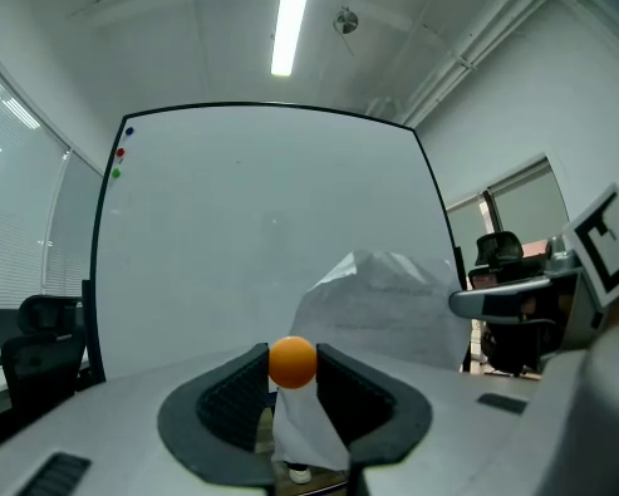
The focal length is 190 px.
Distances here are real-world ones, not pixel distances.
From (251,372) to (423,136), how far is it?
3.169 meters

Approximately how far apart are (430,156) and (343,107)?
57.73 inches

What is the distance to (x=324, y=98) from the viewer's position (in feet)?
7.751

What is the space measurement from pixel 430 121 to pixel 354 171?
2.568m

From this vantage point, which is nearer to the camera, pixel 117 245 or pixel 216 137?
pixel 117 245

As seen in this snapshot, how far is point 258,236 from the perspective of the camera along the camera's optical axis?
1.502 feet

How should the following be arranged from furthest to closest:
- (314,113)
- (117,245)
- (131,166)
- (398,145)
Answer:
(398,145)
(314,113)
(131,166)
(117,245)

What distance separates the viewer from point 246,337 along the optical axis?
39.9cm

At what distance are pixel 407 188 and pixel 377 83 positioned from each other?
265.1 centimetres

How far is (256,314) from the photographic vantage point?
0.417m

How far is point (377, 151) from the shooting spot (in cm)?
65.5

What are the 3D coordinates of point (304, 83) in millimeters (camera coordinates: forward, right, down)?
(2092, -22, -2210)

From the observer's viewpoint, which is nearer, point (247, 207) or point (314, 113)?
point (247, 207)

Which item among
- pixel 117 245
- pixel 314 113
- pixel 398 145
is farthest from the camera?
pixel 398 145

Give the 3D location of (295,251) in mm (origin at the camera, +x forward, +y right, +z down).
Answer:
(478, -35, 10)

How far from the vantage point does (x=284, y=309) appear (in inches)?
17.29

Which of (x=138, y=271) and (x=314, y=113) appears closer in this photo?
(x=138, y=271)

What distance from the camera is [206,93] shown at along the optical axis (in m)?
1.908

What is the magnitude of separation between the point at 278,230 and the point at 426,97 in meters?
2.554

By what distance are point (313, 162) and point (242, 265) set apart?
0.373 meters

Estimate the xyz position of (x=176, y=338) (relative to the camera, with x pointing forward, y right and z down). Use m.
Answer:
(0.349, -0.303, 0.210)

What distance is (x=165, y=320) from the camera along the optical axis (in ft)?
1.145

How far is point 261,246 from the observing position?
1.494 ft
